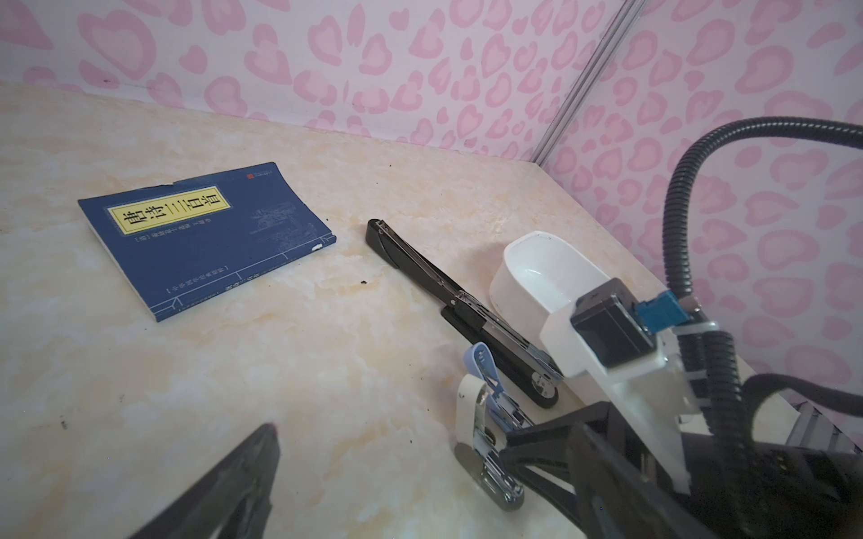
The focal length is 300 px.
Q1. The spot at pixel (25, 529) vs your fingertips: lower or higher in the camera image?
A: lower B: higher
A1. A

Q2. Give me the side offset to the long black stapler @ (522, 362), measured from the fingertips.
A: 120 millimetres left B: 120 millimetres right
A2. B

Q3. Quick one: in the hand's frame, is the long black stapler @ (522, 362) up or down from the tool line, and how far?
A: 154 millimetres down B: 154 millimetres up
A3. A

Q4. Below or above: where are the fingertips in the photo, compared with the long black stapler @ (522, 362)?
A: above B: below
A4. B

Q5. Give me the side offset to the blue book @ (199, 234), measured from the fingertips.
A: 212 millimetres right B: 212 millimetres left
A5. B

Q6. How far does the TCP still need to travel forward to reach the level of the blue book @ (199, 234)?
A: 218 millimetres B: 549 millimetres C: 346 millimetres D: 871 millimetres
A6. A

